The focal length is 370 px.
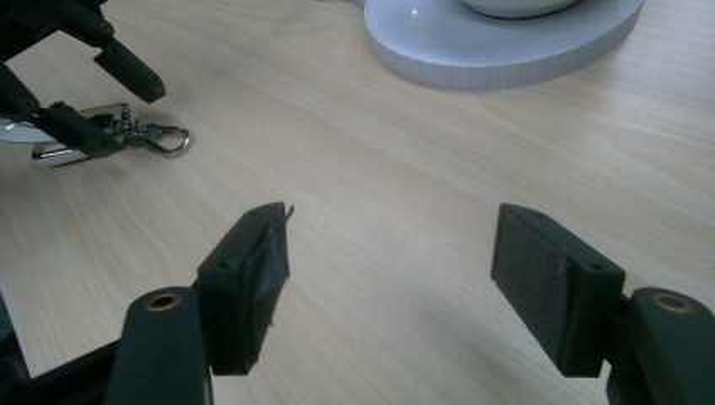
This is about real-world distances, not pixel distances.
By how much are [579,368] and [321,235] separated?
121 millimetres

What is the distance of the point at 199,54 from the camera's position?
299 millimetres

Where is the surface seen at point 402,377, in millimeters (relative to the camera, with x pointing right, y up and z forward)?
(17, -64, 133)

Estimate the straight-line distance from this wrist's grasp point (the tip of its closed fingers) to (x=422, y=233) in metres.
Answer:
0.056

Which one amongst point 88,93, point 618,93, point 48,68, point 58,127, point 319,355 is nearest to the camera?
point 319,355

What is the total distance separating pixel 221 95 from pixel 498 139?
0.188 m

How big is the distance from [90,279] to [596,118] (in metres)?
0.270

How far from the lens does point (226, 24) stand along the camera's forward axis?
0.318 metres

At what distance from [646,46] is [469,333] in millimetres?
185

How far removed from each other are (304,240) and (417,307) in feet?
0.205

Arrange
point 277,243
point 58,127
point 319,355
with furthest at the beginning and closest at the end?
point 58,127 > point 319,355 > point 277,243

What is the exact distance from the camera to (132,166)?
0.779ft

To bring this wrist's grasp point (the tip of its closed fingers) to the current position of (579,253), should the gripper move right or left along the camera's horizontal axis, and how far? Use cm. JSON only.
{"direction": "right", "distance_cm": 3.5}

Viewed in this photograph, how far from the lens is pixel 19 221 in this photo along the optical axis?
0.759ft

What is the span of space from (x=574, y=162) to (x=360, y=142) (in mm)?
105

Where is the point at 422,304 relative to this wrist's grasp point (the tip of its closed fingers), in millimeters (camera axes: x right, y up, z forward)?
(17, -34, 34)

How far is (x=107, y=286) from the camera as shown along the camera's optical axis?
7.37 inches

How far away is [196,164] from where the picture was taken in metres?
0.224

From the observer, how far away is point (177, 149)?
0.766ft

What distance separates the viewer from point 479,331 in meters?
0.136

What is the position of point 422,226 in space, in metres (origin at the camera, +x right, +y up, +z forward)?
(0.030, -0.011, 0.166)

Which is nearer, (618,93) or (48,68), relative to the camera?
(618,93)

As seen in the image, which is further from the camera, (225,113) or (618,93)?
(225,113)

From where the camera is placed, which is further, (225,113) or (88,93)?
(88,93)

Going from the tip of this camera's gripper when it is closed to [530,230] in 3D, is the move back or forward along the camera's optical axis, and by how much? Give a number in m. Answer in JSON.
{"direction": "back", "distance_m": 0.029}

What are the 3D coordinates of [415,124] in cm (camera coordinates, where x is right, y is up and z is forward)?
(3.2, 4.3, 20.2)

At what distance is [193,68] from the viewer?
0.289 m
